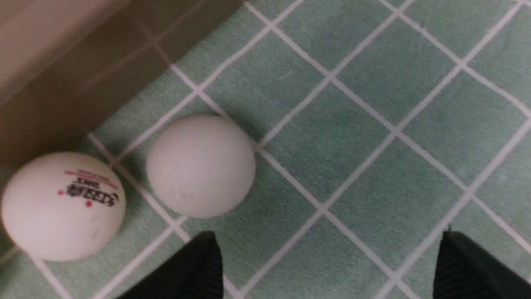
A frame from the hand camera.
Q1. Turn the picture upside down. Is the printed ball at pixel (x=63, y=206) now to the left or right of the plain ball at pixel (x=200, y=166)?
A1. Right

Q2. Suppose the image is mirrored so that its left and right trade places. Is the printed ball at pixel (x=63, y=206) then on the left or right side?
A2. Right

